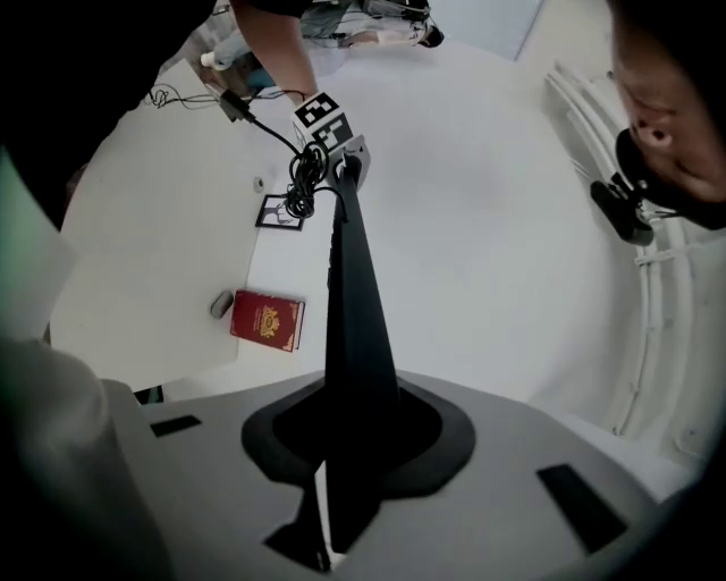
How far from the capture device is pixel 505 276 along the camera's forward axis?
0.583 meters

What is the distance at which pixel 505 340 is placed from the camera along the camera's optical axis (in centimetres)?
56.2

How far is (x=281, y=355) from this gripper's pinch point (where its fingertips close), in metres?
0.602

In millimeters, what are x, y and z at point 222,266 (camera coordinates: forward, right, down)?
(464, -458, -64)

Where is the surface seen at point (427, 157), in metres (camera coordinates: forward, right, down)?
(0.638, 0.282, -0.577)

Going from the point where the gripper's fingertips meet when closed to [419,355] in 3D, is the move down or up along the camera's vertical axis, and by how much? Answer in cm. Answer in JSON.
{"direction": "down", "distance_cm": 19.8}

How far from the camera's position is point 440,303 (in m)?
0.585

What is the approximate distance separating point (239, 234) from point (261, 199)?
0.188 metres

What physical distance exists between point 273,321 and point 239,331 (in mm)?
150

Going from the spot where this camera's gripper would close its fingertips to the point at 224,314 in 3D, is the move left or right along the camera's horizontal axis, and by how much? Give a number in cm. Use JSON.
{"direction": "left", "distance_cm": 45.5}

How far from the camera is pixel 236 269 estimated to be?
53.2 centimetres

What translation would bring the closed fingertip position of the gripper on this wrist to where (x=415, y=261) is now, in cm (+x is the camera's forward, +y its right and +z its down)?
(49.4, 19.3, -14.0)

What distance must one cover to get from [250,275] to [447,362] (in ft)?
2.717

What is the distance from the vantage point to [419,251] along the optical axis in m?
0.603

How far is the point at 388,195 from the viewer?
2.050ft

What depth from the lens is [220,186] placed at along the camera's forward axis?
39.0 cm

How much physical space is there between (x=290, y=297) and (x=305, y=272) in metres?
0.107

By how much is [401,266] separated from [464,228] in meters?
0.308

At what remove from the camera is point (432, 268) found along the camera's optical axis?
59.6cm

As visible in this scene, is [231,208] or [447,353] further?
[447,353]

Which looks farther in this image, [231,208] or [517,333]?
[517,333]

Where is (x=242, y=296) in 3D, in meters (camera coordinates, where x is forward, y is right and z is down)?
(0.550, -0.445, 0.040)

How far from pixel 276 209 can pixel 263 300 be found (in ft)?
1.190

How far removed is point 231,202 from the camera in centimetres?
45.3
